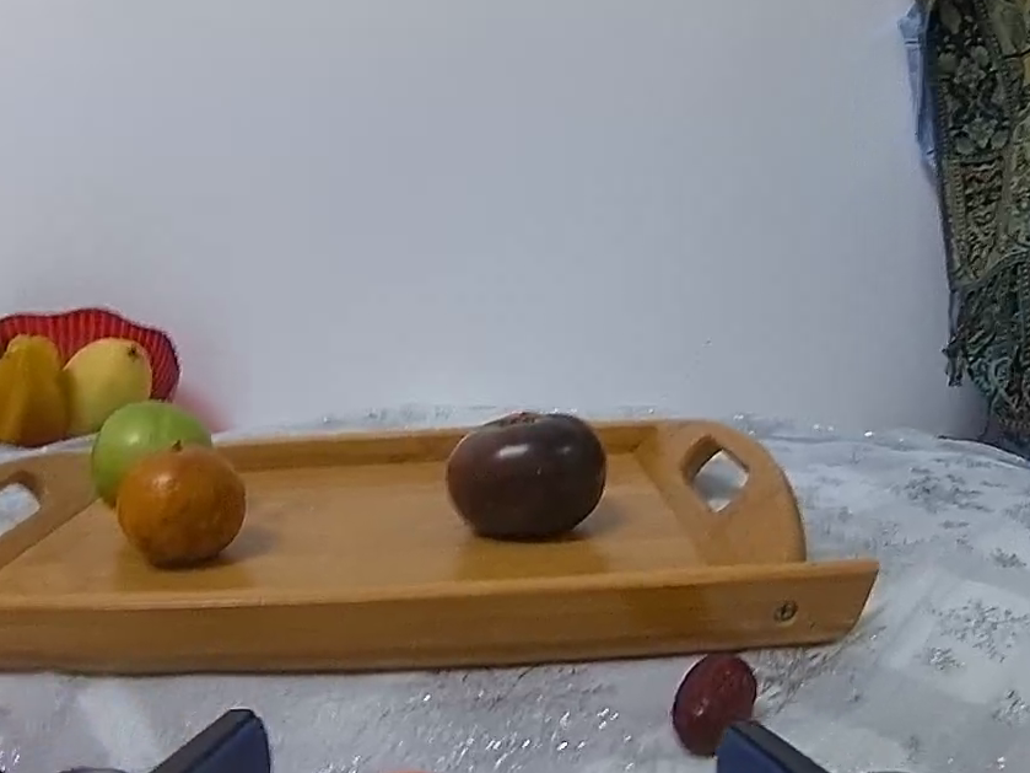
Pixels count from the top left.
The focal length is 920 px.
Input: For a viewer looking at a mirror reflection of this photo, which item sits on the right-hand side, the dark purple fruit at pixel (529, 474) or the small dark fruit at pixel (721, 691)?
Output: the dark purple fruit
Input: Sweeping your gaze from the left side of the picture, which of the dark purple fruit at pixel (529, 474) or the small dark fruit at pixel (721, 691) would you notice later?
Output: the small dark fruit
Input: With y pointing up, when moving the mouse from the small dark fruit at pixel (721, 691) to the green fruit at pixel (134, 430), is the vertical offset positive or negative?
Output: positive
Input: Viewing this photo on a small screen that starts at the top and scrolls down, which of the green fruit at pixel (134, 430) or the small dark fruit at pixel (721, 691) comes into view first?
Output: the green fruit
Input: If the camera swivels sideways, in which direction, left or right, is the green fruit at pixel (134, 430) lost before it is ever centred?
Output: right
